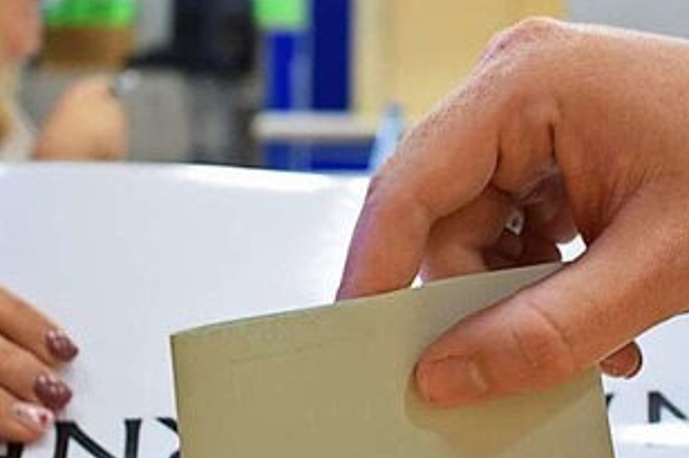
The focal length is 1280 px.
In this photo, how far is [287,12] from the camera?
5965 millimetres

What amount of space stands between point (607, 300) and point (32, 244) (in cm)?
41

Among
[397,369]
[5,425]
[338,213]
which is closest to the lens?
[397,369]

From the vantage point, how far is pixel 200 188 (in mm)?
771

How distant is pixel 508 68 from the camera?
44 cm

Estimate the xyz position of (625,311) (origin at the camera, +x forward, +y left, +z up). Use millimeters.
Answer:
(424, -94, -28)

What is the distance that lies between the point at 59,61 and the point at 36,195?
13.2 feet

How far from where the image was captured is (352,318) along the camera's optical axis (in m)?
0.42

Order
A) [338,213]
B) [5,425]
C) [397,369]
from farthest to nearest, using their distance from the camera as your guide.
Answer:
[338,213], [5,425], [397,369]

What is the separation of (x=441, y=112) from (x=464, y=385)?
10 centimetres

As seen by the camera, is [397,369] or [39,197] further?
[39,197]

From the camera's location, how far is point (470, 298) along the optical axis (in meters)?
0.43

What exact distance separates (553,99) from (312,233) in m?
0.32

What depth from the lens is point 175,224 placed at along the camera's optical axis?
29.4 inches

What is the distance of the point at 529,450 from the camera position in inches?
16.8

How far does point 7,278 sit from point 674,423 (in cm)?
36

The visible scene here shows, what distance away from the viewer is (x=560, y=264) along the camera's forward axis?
43cm

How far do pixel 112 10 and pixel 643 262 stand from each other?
16.5 feet

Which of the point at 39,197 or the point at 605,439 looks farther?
the point at 39,197

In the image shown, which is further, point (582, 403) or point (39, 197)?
point (39, 197)

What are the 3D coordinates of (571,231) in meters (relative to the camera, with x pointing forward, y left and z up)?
(0.55, -0.10, 0.00)

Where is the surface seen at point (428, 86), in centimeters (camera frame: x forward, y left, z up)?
(293, -19, 33)

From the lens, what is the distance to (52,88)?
3.68m
